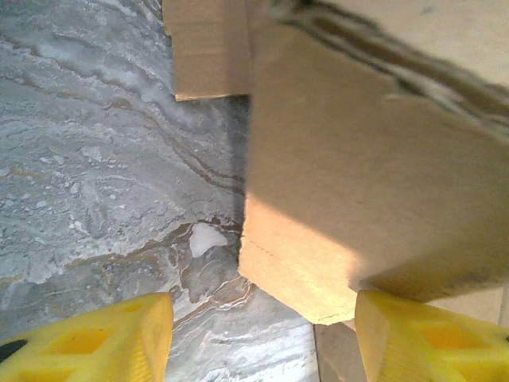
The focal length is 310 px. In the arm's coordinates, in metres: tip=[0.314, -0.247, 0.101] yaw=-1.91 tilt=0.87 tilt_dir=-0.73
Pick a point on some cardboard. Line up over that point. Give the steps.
Cardboard: at (207, 29)
Going straight down, the gripper lands at: (197, 306)
Offset right in the picture ≈ -0.009 m, after correcting for the viewing angle (in raw pixels, the point is right of the landing spot)
Offset up in the picture ≈ 0.172 m
Picture right, in the arm's axes = (cos(yaw), sin(yaw)) = (cos(-1.91), sin(-1.91)) = (-0.333, -0.943)
Picture up, in the arm's axes = (-sin(yaw), cos(yaw)) = (0.943, -0.333)
Move = offset right × picture right + offset up × picture up = -0.009 × (-0.333, -0.943) + 0.172 × (0.943, -0.333) = (0.165, -0.049) m
Target = tip + move = (0.314, -0.247) + (0.165, -0.049) = (0.479, -0.296) m
Length of the move = √(0.165² + (-0.049)²) = 0.172 m
Lined up to begin with (within 0.02 m)? 0.172 ≥ 0.02, so no
